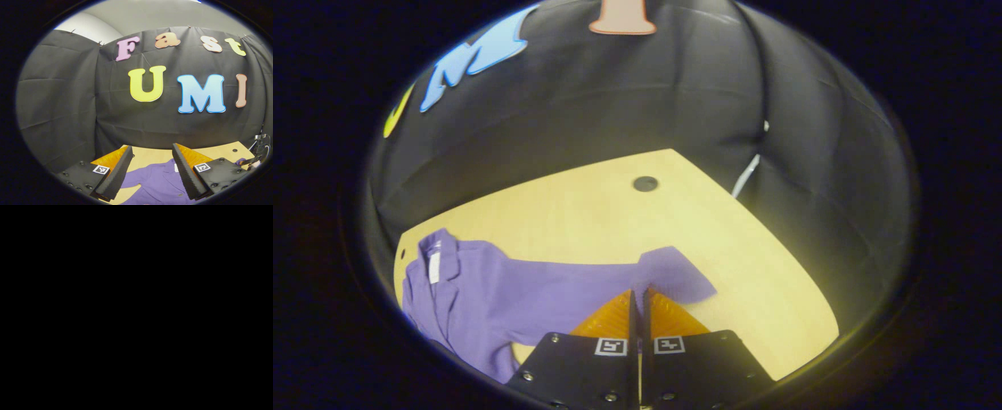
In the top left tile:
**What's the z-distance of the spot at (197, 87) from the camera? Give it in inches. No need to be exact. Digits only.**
22

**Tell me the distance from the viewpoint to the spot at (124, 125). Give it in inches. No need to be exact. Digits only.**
34

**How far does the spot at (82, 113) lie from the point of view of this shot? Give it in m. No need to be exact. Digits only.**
0.91

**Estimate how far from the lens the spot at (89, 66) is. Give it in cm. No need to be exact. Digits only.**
100

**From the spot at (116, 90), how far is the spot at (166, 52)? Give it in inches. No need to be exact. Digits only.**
26

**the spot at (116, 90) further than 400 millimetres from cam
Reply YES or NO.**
YES

